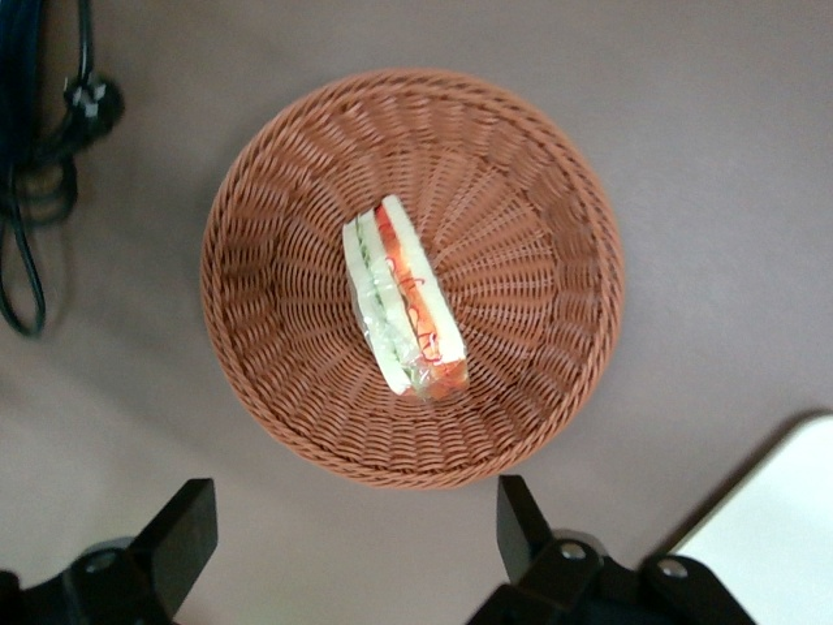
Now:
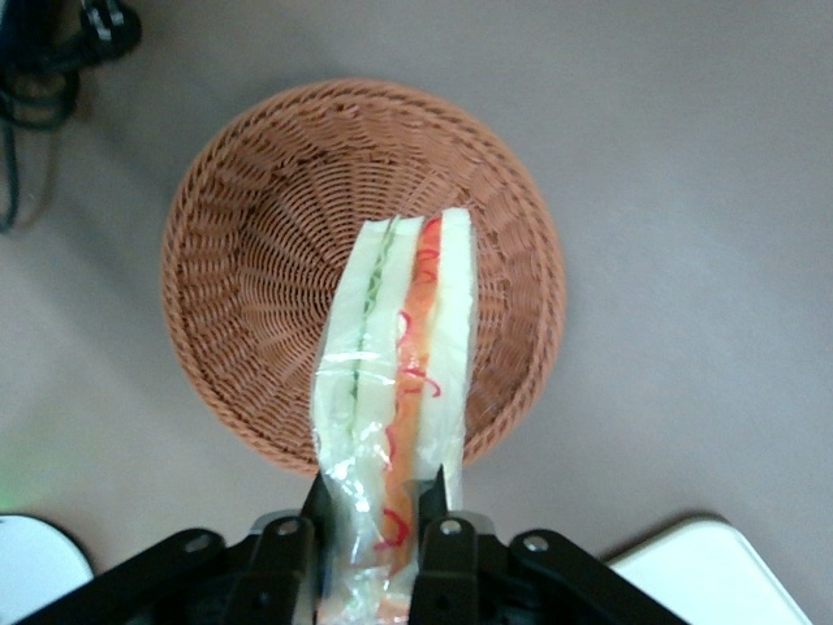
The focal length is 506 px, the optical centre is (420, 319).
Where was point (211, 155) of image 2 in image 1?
[229, 192]
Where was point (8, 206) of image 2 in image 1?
[36, 308]
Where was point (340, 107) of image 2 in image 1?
[344, 108]
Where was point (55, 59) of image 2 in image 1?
[48, 150]
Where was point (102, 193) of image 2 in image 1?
[123, 269]
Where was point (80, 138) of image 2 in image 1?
[89, 221]
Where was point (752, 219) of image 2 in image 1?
[776, 102]
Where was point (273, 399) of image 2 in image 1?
[348, 422]
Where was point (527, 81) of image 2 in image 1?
[514, 35]
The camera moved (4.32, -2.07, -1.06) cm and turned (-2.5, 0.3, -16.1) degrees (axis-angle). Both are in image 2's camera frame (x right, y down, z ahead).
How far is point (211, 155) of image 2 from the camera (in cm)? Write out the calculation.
In image 1: (229, 192)
Lens distortion: small
With the camera's turn undone = (229, 192) rotated by (2.5, -0.3, 16.1) degrees = (270, 119)
Shift in x = 270 - 211 = 59 px
Pixels from centre = 270 - 420 = -150 px
Depth = (focal length × move right - pixels from centre × move ahead) / shift = (506 × 4.32 - (-150) × (-1.06)) / 59 = (2185.92 - 159) / 59 = 2026.92 / 59 = 34.4 cm
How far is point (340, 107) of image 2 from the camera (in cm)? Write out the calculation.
In image 1: (344, 108)
Lens distortion: small
With the camera's turn undone = (344, 108) rotated by (2.5, -0.3, 16.1) degrees = (406, 68)
Shift in x = 406 - 340 = 66 px
Pixels from centre = 406 - 420 = -14 px
Depth = (focal length × move right - pixels from centre × move ahead) / shift = (506 × 4.32 - (-14) × (-1.06)) / 66 = (2185.92 - 14.84) / 66 = 2171.08 / 66 = 32.9 cm
